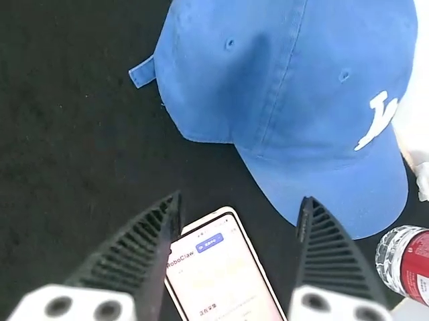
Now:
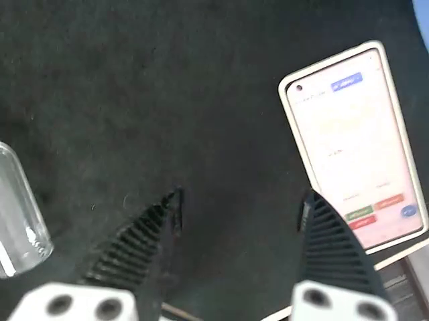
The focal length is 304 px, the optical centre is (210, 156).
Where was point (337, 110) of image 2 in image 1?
[206, 268]
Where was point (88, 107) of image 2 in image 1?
out of view
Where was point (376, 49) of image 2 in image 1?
[231, 212]
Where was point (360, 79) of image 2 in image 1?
[222, 239]
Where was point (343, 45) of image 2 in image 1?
[204, 211]
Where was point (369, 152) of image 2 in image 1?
[240, 303]
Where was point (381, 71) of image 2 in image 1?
[237, 231]
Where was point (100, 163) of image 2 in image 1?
out of view
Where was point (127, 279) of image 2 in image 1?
on the gripper
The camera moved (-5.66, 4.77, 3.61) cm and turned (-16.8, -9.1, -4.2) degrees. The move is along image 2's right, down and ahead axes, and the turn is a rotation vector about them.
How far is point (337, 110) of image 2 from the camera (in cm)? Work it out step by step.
Match in image 1: (206, 268)
Lens distortion: small
With the camera's turn undone = (206, 268) rotated by (16.8, 9.1, 4.2) degrees = (249, 176)
Disparity in x = 249 - 337 = -88 px
Pixels from centre = 249 - 210 = 39 px
Depth = (focal length * move right - pixels from centre * move ahead) / disparity = (304 * (-5.66) - 39 * 3.61) / (-88) = (-1720.64 - 140.79) / (-88) = -1861.43 / (-88) = 21.2 cm
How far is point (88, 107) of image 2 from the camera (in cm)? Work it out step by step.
Match in image 1: out of view, so can't triangulate
Estimated depth ~ 22.1 cm
